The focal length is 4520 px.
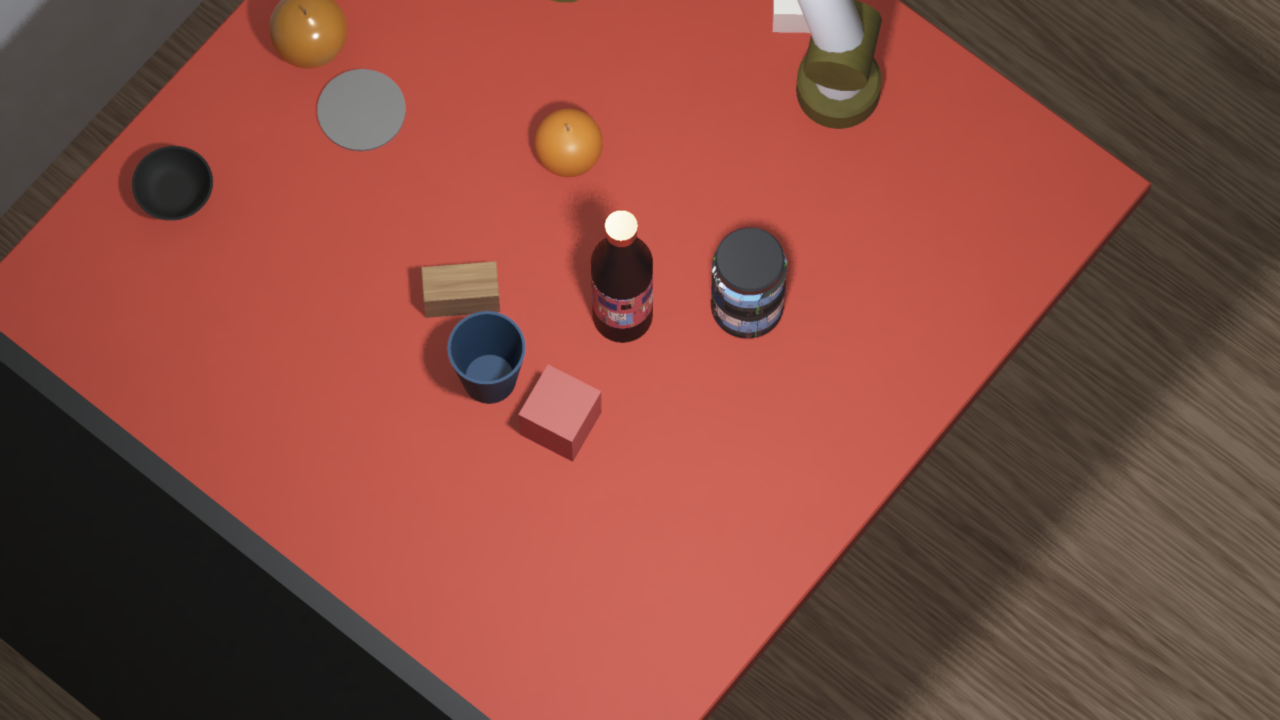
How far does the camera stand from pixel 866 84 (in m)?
4.432

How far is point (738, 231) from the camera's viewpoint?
14.298ft

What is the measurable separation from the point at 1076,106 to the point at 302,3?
3.738 feet

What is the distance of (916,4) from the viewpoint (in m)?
5.314

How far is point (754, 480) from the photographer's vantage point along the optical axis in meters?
4.403

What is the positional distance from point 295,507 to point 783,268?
52.8cm

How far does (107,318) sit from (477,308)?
0.366m

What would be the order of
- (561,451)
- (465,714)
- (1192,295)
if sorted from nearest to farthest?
(465,714) < (561,451) < (1192,295)

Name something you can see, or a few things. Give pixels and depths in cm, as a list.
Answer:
- cup (487, 355): 444.5 cm
- coaster (361, 110): 453.8 cm

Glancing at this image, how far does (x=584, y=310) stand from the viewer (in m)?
4.466

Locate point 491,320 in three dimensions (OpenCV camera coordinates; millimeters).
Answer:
(-144, -38, 4383)

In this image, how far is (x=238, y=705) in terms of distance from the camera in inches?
170.84

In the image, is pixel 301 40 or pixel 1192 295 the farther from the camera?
pixel 1192 295

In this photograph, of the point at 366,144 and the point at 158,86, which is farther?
the point at 158,86

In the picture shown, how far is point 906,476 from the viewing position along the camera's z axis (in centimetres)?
441.0

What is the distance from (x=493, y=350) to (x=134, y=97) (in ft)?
3.260

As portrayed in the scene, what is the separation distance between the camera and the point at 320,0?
4.512 metres

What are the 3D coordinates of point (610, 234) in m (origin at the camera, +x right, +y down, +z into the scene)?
(-0.028, -0.118, 4.245)
